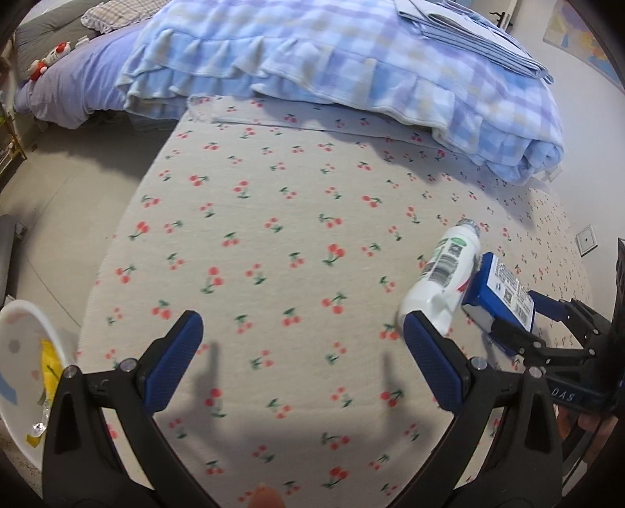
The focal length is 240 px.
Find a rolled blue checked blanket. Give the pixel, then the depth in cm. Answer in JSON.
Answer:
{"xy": [351, 58], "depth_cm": 18.5}

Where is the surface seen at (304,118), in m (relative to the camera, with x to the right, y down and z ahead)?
(0.001, -0.141, 0.241)

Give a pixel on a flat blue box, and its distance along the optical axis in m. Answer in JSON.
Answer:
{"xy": [503, 288], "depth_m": 0.152}

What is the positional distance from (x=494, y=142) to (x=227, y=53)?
0.342 metres

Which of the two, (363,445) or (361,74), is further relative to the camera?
(361,74)

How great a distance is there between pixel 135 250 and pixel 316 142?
0.194m

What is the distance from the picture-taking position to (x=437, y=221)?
0.678 ft

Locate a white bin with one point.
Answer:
(19, 352)

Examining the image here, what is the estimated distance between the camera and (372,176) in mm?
220

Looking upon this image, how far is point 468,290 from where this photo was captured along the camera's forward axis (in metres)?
0.166

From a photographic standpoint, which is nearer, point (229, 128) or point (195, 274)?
point (195, 274)

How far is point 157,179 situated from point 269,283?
14.1 centimetres

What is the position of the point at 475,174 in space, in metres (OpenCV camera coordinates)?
(0.241, -0.100, 0.263)

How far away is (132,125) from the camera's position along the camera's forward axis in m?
0.673

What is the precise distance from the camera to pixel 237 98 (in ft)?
0.783

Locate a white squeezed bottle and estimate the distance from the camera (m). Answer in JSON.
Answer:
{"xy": [449, 274], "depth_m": 0.139}

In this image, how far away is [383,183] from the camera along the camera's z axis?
218mm

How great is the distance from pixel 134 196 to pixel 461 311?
29.7 cm

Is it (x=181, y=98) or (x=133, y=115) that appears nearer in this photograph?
(x=181, y=98)

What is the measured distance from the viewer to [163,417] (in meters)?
0.100

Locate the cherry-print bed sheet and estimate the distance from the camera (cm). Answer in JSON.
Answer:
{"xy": [293, 234], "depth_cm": 17.5}

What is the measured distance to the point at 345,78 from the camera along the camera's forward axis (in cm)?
19.7
